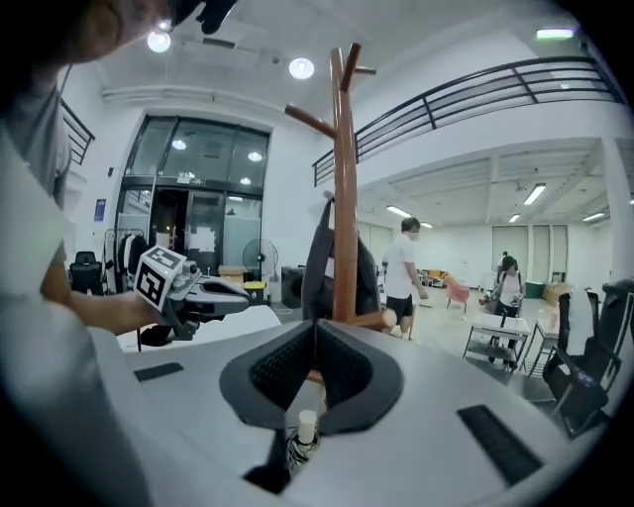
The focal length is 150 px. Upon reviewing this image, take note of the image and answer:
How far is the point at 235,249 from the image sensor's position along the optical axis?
3145 millimetres

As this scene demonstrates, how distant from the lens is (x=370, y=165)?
2.20 m

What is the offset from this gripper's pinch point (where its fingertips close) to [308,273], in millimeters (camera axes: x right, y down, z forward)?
(-9, -14, 137)

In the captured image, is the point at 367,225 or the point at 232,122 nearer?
the point at 232,122

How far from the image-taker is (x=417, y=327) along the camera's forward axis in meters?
2.41

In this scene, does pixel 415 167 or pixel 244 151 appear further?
pixel 244 151

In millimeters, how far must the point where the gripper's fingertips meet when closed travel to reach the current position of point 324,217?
163

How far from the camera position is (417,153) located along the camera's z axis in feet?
5.11

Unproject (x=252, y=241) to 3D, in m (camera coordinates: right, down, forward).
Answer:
(-1.529, -0.210, 3.294)

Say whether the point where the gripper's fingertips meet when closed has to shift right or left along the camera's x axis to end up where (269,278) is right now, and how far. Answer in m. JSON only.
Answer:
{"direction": "left", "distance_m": 1.094}

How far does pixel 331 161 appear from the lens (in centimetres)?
325.6

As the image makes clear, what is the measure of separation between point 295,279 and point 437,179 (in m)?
3.26

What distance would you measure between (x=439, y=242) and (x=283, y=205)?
18.256ft

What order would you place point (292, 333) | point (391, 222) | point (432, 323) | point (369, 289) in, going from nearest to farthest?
point (292, 333), point (369, 289), point (432, 323), point (391, 222)

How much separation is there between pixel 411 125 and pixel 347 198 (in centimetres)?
273.3

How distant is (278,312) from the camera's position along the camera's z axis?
285.3cm

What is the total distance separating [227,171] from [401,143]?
3559 mm

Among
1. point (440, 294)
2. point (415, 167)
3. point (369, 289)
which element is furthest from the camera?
point (440, 294)

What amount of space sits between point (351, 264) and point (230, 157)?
416.1 centimetres

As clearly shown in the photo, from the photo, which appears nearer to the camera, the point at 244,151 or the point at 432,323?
the point at 432,323

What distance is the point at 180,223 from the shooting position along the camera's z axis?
8.306 feet

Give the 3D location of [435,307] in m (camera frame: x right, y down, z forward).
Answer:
(3.034, 1.487, 3.171)

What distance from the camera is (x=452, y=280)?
3129 millimetres

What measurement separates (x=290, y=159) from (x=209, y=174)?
2011 millimetres

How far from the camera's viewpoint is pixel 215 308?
0.667ft

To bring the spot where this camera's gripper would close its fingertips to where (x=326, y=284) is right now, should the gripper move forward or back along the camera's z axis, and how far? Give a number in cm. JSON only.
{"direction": "forward", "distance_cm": 13.8}

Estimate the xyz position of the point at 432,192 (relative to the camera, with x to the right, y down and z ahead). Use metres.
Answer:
(2.324, -1.176, 2.515)
